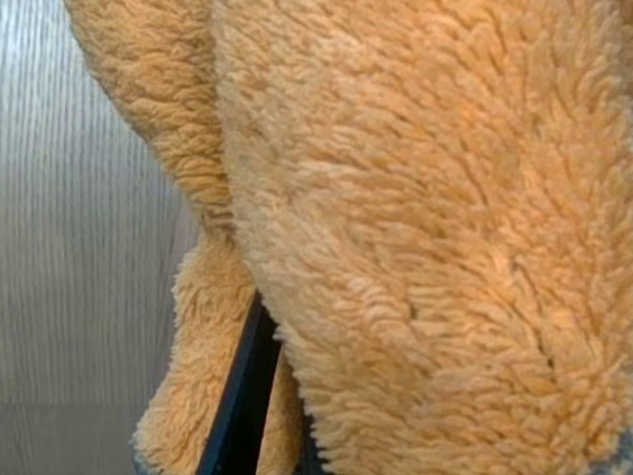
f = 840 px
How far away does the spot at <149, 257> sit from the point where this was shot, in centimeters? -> approximately 59.7 centimeters
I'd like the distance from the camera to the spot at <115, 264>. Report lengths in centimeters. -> approximately 59.7 centimeters
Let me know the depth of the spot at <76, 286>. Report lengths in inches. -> approximately 23.5 inches
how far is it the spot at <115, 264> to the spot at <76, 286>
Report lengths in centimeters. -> approximately 3.2 centimeters
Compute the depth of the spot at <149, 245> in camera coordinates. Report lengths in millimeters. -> approximately 598 millimeters
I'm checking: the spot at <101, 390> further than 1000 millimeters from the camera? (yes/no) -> no
